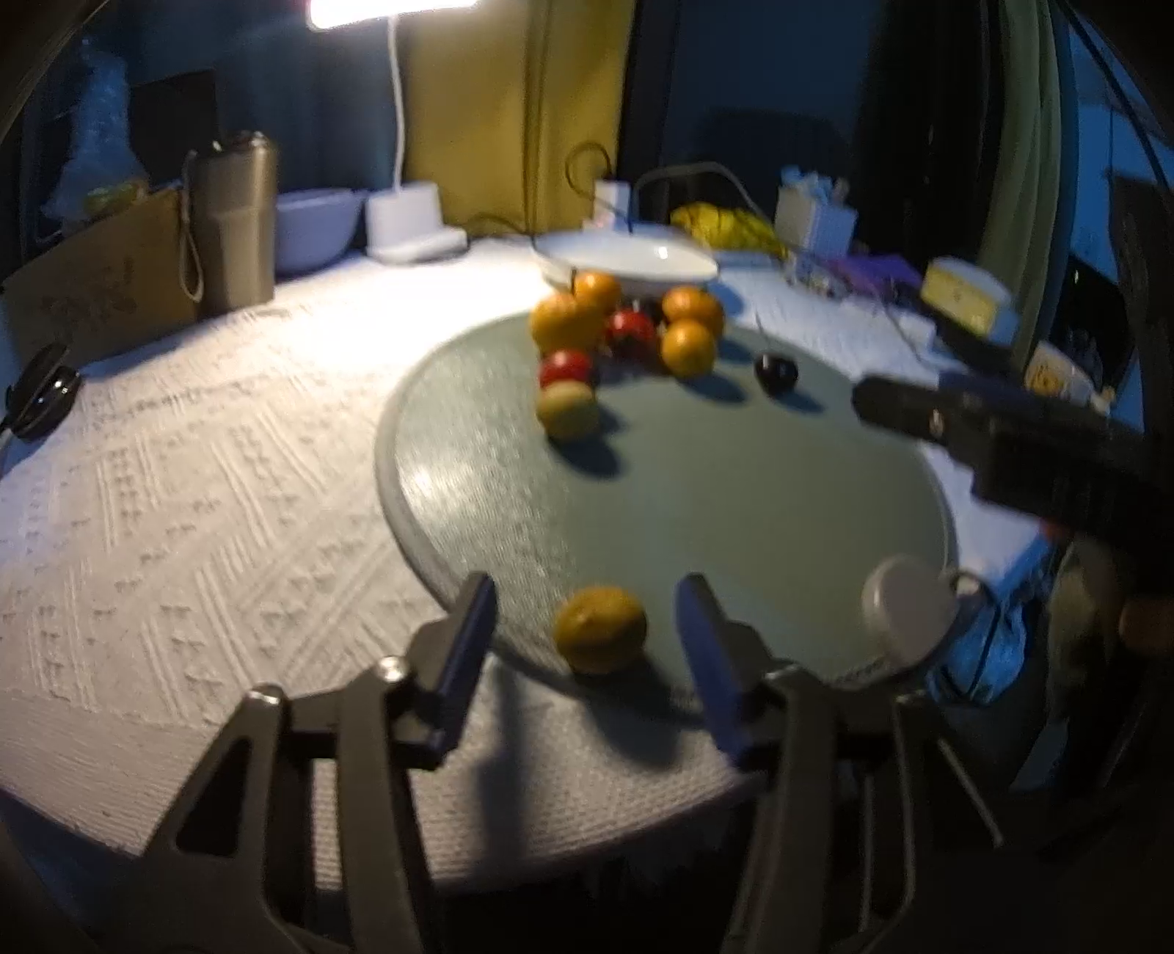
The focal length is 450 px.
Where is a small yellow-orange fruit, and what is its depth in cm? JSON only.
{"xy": [600, 628], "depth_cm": 10.7}
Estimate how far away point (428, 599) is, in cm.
13.4
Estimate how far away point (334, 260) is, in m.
0.412
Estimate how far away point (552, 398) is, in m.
0.186
